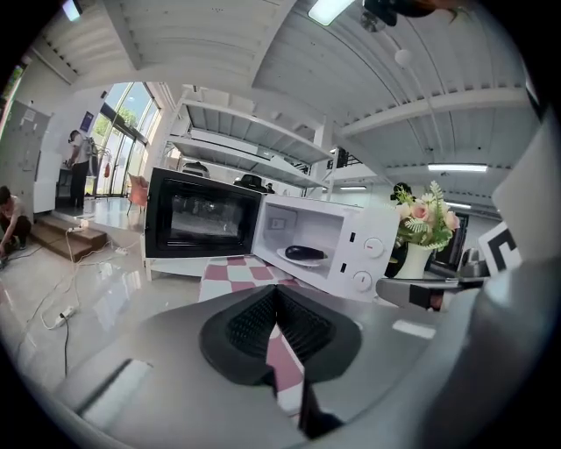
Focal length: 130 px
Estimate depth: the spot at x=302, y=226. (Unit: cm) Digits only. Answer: 67
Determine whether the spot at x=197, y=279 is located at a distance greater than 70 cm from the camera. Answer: Yes.
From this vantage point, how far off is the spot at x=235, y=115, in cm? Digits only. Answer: 110
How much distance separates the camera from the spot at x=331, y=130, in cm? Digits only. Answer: 209
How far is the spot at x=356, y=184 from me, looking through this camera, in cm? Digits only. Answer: 458
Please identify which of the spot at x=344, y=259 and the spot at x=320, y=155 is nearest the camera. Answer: spot at x=344, y=259
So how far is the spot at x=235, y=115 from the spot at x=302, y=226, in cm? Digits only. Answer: 132
